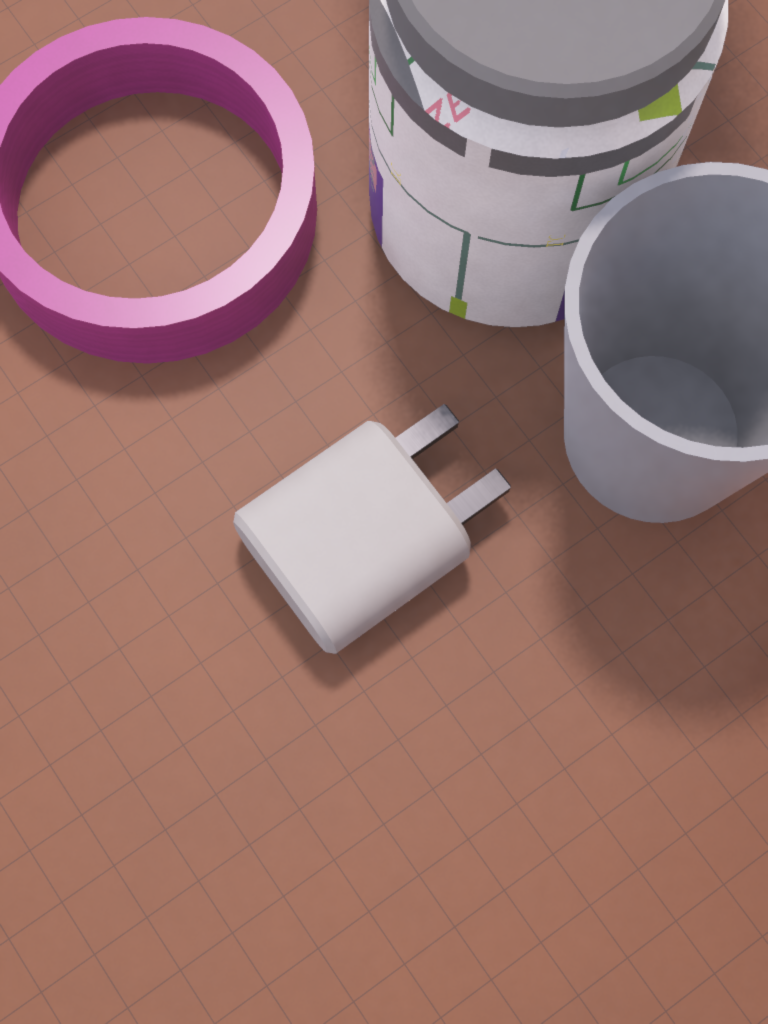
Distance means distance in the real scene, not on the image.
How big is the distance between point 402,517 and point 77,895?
0.12 meters

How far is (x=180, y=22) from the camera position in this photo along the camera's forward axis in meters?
0.40

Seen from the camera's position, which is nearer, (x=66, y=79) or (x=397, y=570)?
(x=397, y=570)

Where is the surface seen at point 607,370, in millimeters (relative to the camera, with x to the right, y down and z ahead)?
(60, -38, 394)

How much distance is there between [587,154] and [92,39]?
0.16m

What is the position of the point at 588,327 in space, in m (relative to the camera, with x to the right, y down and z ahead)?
(0.050, -0.045, 0.354)

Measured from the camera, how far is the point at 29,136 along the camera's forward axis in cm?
40.5

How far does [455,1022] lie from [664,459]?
14.5 centimetres

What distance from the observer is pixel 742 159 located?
41.7cm

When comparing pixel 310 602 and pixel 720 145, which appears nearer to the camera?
pixel 310 602

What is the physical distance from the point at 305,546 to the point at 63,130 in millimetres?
149

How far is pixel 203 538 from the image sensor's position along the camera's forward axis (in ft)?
1.26

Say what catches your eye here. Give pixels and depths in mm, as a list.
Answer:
- charger (362,529): 362 mm

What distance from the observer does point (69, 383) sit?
39.6cm

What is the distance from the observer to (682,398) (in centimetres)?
39.2

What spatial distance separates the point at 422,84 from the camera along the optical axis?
311 millimetres

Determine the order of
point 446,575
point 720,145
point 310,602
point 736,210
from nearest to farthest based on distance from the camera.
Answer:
1. point 736,210
2. point 310,602
3. point 446,575
4. point 720,145

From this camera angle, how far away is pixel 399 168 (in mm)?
347
